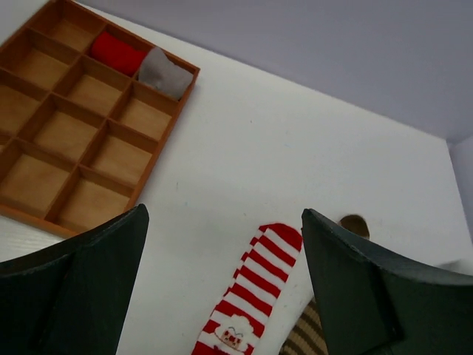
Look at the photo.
Prompt: If the brown-and-tan sock at 306,340 is dragged toward the red-and-white sock at 233,329, which side of the brown-and-tan sock at 306,340 leads, right or left?
[A] left [B] right
Response: [A] left

Prompt: In pixel coordinates, is x of the brown-and-tan sock at 306,340 minus x of the red-and-white sock at 233,329 positive or negative?
[A] positive [B] negative
Response: [A] positive

Prompt: If you ran np.fliplr on the photo, which side would the tray at 86,129 appear on, left or right?
[A] right [B] left
Response: [A] right

